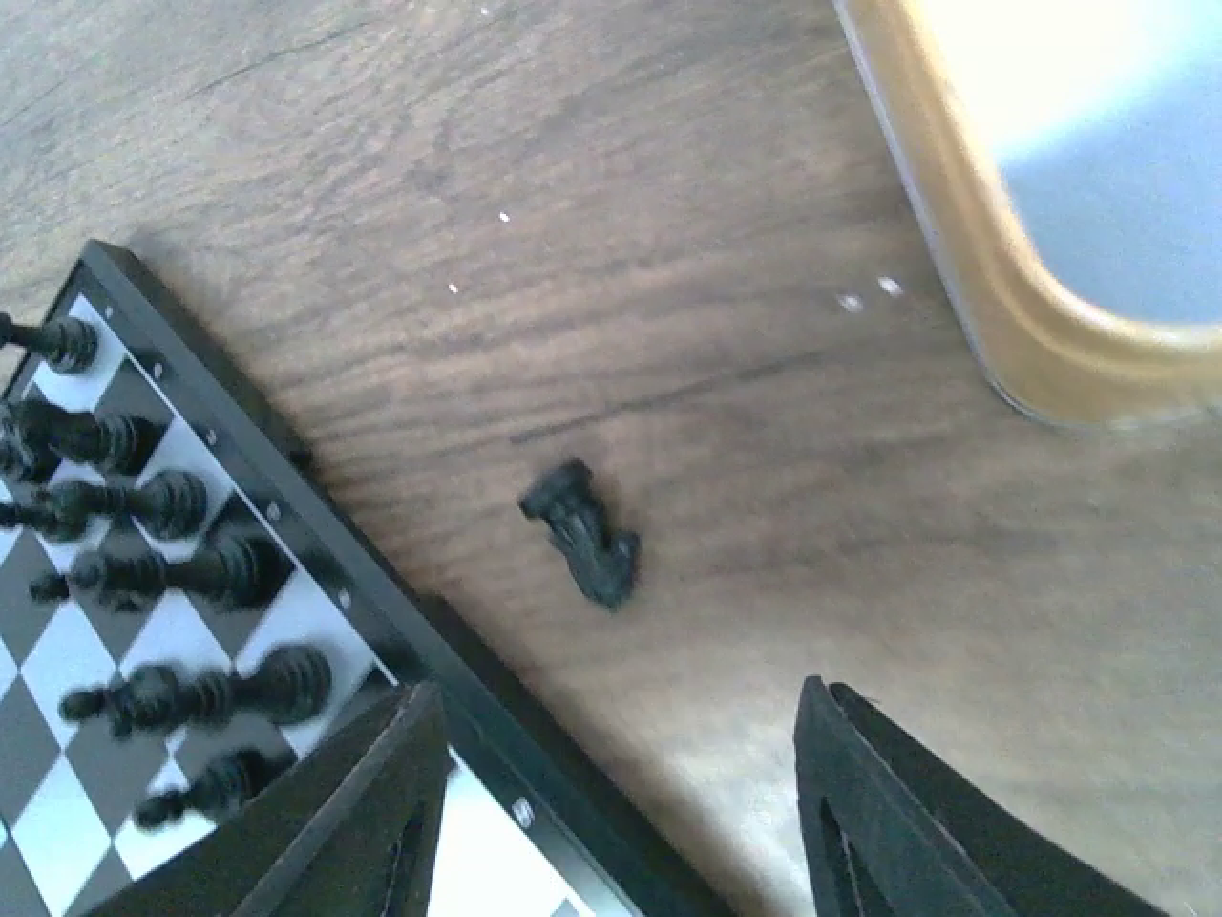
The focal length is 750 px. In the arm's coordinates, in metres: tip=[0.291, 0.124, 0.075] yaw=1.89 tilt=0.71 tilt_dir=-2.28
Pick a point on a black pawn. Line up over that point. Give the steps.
Black pawn: pixel (235, 778)
Spot straight below the gripper: (744, 672)
Gap right in the picture ≈ -0.117 m
Gap up in the picture ≈ -0.029 m
Picture right, in the arm's axes = (cos(yaw), sin(yaw)) = (cos(1.89), sin(1.89)) = (-0.314, 0.949)
Picture up, in the arm's axes = (-sin(yaw), cos(yaw)) = (-0.949, -0.314)
Move = gap right × picture right + gap up × picture up = -0.117 × (-0.314, 0.949) + (-0.029) × (-0.949, -0.314) = (0.064, -0.102) m
Goal = tip + move = (0.291, 0.124) + (0.064, -0.102) = (0.355, 0.022) m
Distance to move = √(0.064² + (-0.102)²) = 0.120 m
Lined up before the move (within 0.02 m)? 0.120 ≥ 0.02, so no
